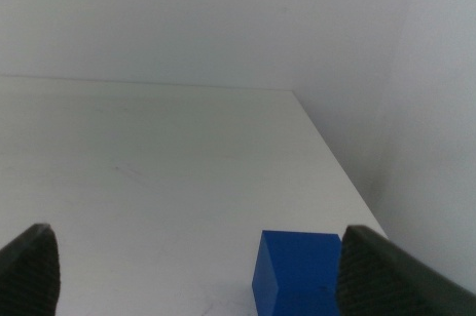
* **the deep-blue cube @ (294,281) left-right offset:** Right by 5.9 centimetres.
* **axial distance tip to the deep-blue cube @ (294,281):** 11.6 centimetres.
